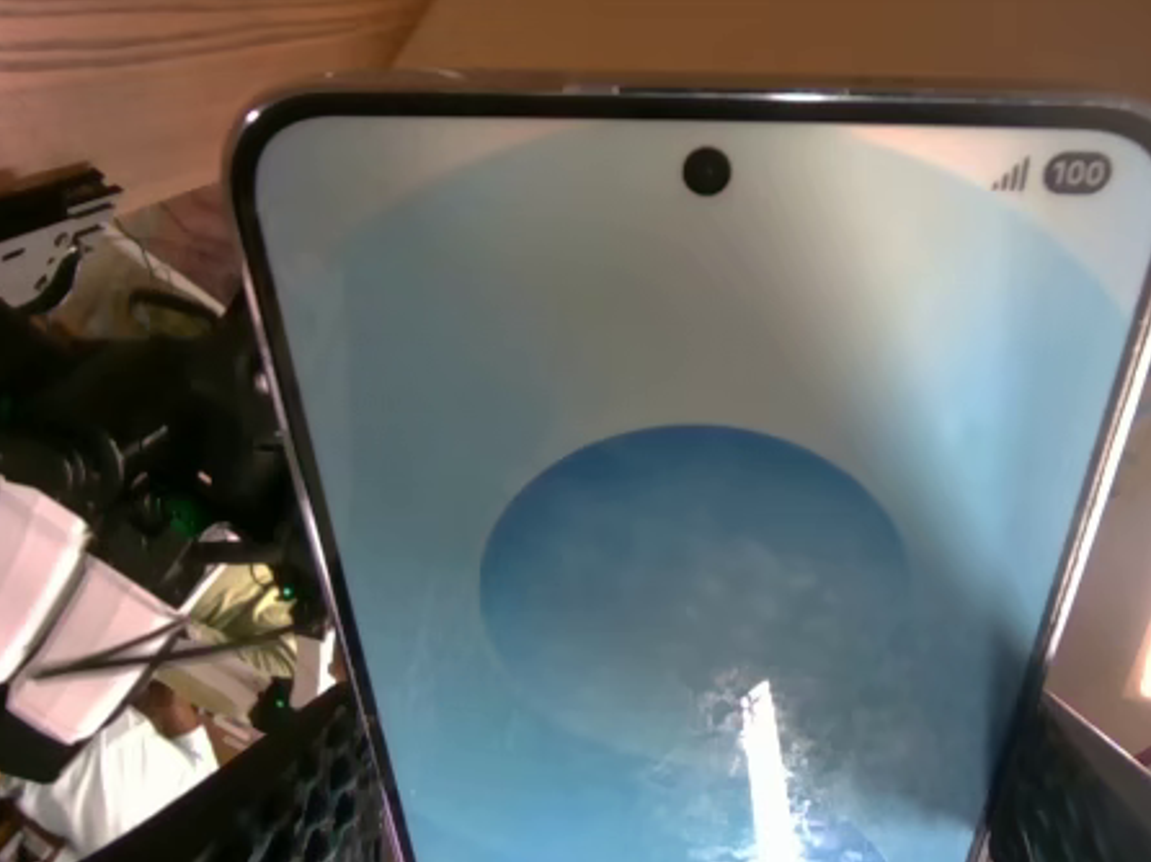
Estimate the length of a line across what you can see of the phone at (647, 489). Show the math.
Physical span ≈ 7.4 cm
Opposite edges: (300, 489), (1103, 489)
Span in the image = 1103 - 300 = 803 px
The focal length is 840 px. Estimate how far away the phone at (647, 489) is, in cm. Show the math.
Depth = focal length * physical span / span in the image = 840 * 7.4 / 803 = 7.7 cm
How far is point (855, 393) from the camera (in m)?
0.073
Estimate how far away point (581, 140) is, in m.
0.063
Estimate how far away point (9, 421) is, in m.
0.406
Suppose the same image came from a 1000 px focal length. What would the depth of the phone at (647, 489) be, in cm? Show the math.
Depth = focal length * physical span / span in the image = 1000 * 7.4 / 803 = 9.2 cm
